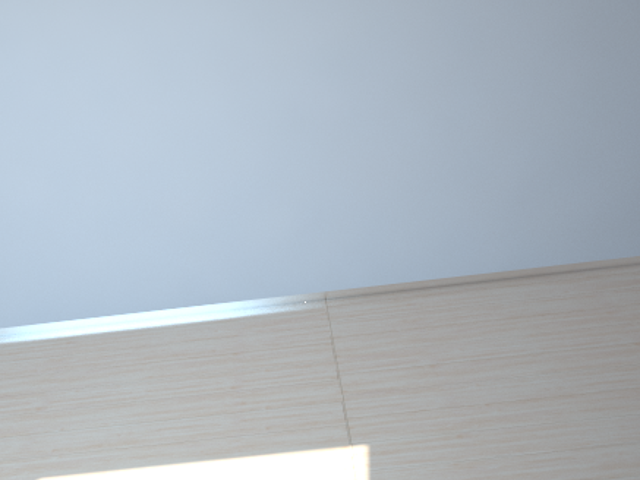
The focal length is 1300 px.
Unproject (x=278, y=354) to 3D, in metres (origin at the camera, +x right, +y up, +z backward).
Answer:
(-0.18, -0.51, -5.79)

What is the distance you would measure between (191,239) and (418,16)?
1.53 meters

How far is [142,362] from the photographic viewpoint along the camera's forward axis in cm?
588

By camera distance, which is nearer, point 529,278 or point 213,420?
point 213,420

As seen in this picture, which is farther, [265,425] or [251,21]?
[251,21]

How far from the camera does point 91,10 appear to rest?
6164 millimetres

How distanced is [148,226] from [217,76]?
2.67 ft

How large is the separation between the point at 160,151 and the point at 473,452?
2.51 metres

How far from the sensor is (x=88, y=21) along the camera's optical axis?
617 cm

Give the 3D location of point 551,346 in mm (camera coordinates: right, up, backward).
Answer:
(961, -447, -5545)

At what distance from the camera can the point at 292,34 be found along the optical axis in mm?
6238

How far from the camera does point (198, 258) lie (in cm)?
647

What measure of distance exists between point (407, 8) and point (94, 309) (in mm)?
2136

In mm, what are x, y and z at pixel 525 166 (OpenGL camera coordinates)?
(985, 355, -6442)

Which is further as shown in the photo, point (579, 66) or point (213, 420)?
point (579, 66)

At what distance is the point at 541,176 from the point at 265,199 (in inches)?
52.7

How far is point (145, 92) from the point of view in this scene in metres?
6.27

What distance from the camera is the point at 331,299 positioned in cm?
655

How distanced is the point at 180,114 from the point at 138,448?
6.56 ft

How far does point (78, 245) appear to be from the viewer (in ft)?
21.1

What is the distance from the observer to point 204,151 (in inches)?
250
